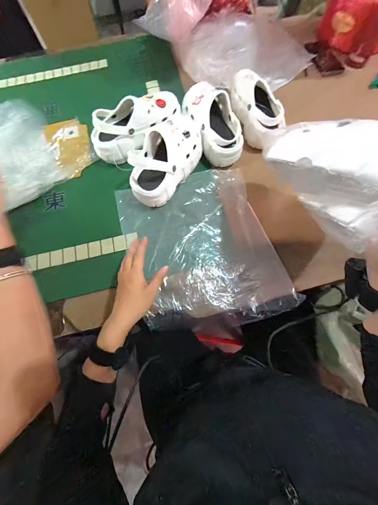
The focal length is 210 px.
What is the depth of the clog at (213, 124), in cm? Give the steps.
Opposite edges: (196, 83), (235, 163)
Physical span ≈ 23.9 cm
Apparent span = √((235 - 196)² + (163 - 83)²) = 89 px
Depth = focal length · physical span / apparent span = 210 · 23.9 / 89 = 56.4 cm
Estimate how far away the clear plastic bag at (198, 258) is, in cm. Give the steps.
Opposite edges: (196, 172), (237, 326)
Physical span ≈ 38.5 cm
Apparent span = √((237 - 196)² + (326 - 172)²) = 159 px
Depth = focal length · physical span / apparent span = 210 · 38.5 / 159 = 50.8 cm
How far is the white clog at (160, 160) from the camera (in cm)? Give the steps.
Opposite edges: (194, 122), (133, 195)
Physical span ≈ 23.9 cm
Apparent span = √((194 - 133)² + (195 - 122)²) = 95 px
Depth = focal length · physical span / apparent span = 210 · 23.9 / 95 = 52.8 cm
